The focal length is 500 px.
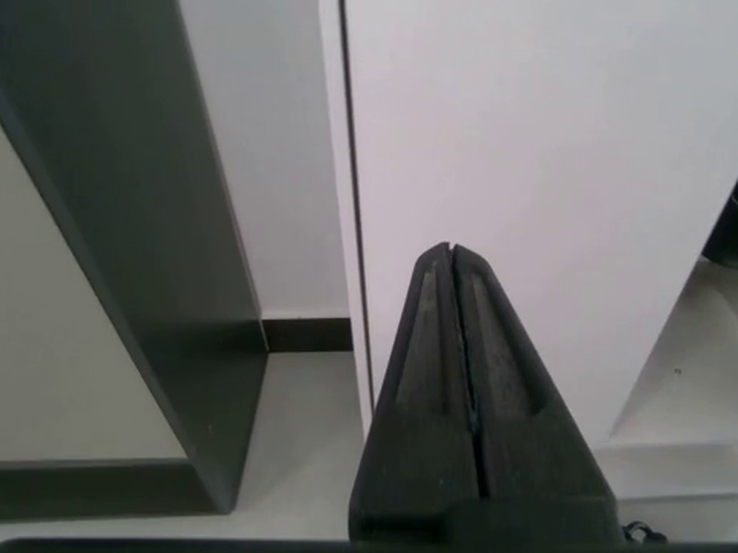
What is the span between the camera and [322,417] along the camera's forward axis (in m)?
0.716

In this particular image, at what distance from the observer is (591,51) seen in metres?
0.251

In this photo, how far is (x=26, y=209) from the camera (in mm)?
322

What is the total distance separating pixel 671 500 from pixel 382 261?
1.771 ft

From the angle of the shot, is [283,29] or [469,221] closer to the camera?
[469,221]

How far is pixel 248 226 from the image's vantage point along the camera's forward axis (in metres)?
0.654

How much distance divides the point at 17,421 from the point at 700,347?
0.738m

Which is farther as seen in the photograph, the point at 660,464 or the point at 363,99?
the point at 660,464

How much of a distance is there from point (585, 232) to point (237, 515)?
0.534 m

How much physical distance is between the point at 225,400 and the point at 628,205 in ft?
1.575

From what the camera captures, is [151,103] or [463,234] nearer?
[463,234]

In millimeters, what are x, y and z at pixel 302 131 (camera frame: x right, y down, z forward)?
(-74, -161, 573)

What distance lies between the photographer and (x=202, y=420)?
0.534 meters

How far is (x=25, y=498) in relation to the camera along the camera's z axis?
620 mm

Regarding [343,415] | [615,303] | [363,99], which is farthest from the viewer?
[343,415]

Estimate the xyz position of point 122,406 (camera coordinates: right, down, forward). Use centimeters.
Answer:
(-21.7, 11.5, 46.3)

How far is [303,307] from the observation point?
0.746m

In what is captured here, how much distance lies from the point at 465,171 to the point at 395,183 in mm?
41

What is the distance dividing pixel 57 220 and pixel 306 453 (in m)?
0.451

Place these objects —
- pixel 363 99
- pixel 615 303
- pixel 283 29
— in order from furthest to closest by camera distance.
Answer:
pixel 283 29, pixel 615 303, pixel 363 99

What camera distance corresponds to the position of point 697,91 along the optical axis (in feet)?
0.862

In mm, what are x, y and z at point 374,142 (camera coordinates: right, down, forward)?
(3, -75, 284)

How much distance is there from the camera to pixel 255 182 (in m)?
0.614
